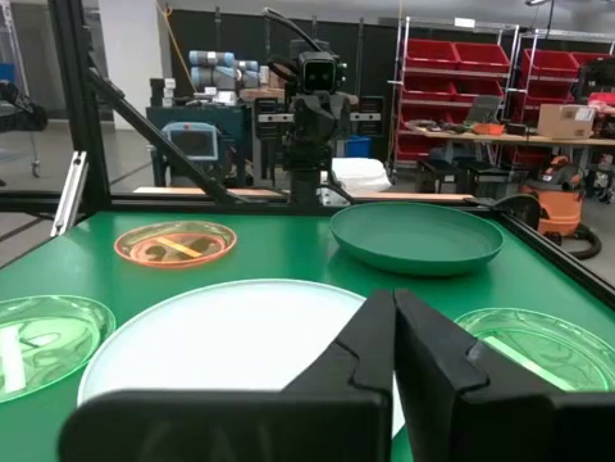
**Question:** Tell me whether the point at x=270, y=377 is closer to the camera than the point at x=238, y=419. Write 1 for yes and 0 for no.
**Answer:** 0

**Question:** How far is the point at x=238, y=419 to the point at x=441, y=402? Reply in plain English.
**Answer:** It's about 0.040 m.

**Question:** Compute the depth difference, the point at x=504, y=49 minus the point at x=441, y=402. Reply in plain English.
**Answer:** Looks like 3.383 m.

